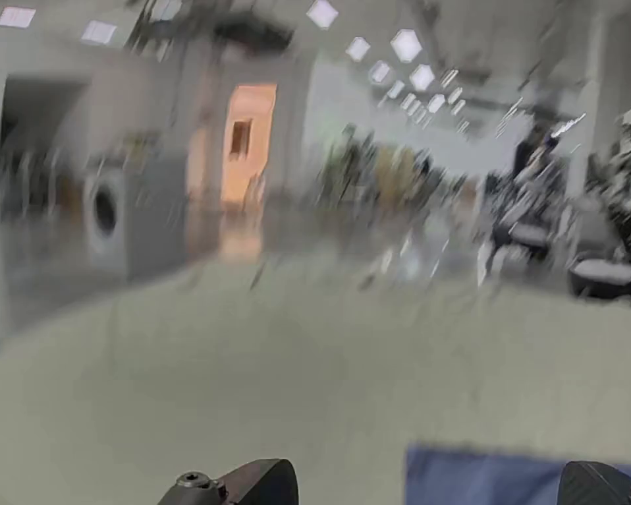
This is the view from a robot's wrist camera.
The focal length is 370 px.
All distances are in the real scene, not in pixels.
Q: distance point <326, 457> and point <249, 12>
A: 7.32m
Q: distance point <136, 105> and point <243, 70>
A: 2.26m
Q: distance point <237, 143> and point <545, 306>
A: 7.46m
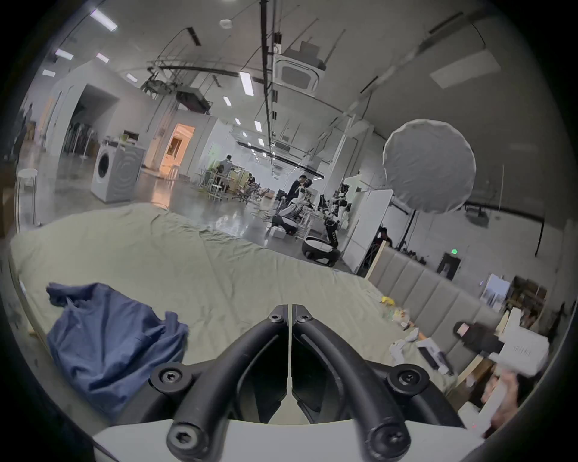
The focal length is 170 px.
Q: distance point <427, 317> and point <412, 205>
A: 0.99m
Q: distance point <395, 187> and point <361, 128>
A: 3.93m
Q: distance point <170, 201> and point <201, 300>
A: 3.60m
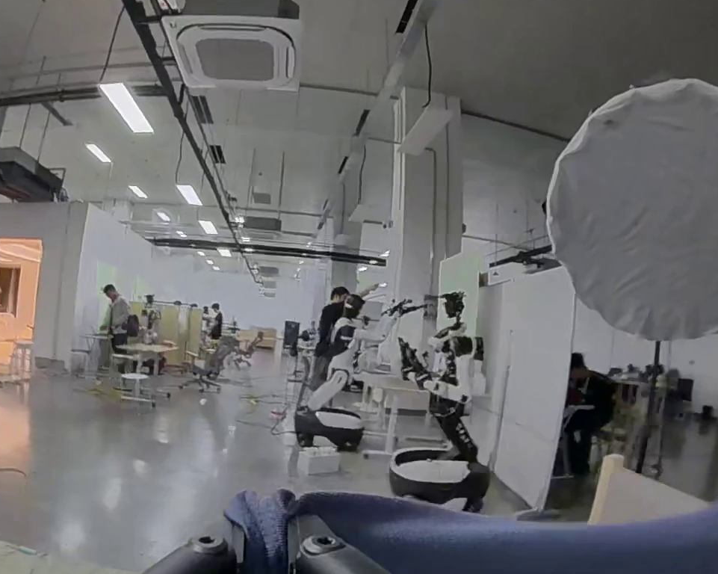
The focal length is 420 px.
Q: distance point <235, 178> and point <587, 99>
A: 6.56m
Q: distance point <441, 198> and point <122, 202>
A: 5.56m
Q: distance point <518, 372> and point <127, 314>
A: 5.26m
